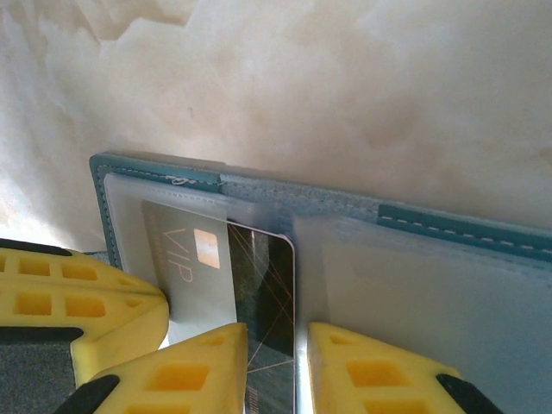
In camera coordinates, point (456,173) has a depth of 6.4 cm.
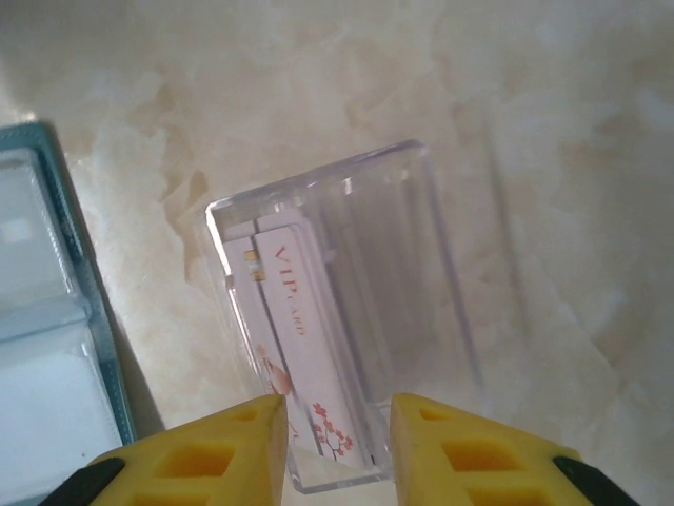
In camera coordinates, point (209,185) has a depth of 17.1 cm.
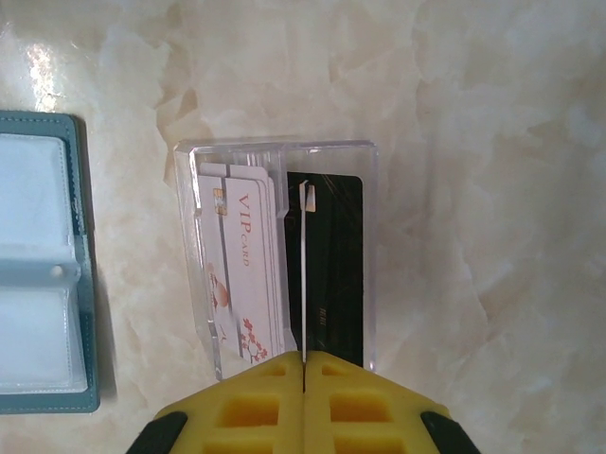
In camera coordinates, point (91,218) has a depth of 18.6 cm.
